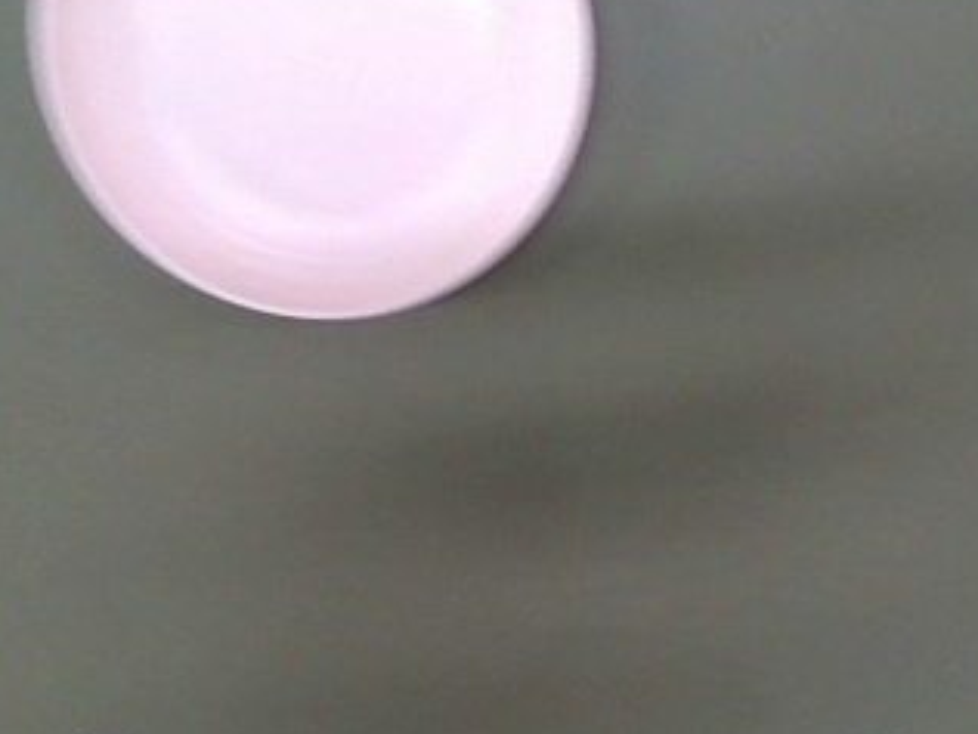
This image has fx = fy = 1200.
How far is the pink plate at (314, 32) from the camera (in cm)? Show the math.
Real size ≈ 20.1 cm
Edges: (29, 37), (589, 37)
Apparent size = 589 - 29 = 560 px
Distance from the camera = focal length · real size / apparent size = 1200 · 20.1 / 560 = 43.1 cm
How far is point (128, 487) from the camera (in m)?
0.502
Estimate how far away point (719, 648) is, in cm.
52.0
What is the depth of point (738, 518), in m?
0.503
